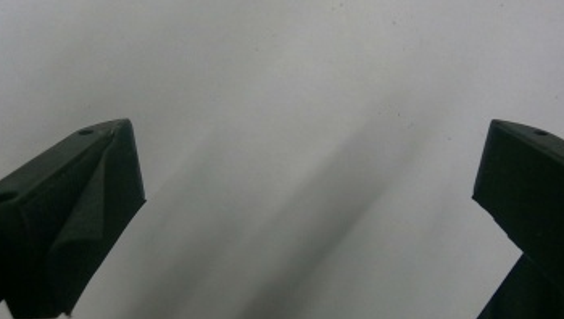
For this photo, is the spot at pixel (211, 116) or the spot at pixel (76, 194) closer to the camera? Use a full sentence. Comparing the spot at pixel (211, 116) with the spot at pixel (76, 194), the nearer to the camera is the spot at pixel (76, 194).
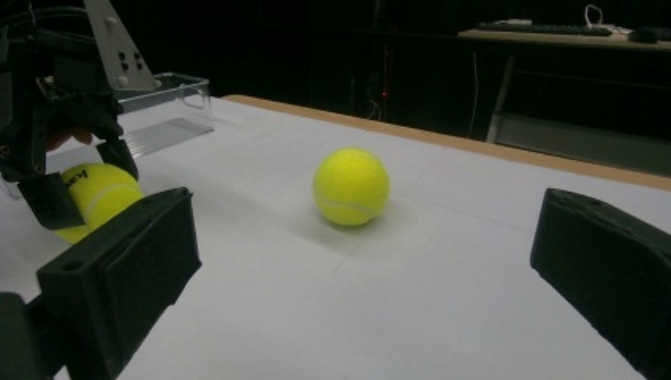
For this photo, is the spot at pixel (494, 315) or the spot at pixel (170, 157) closer to the camera? Use a full sentence. Comparing the spot at pixel (494, 315) with the spot at pixel (170, 157), the nearer to the camera is the spot at pixel (494, 315).
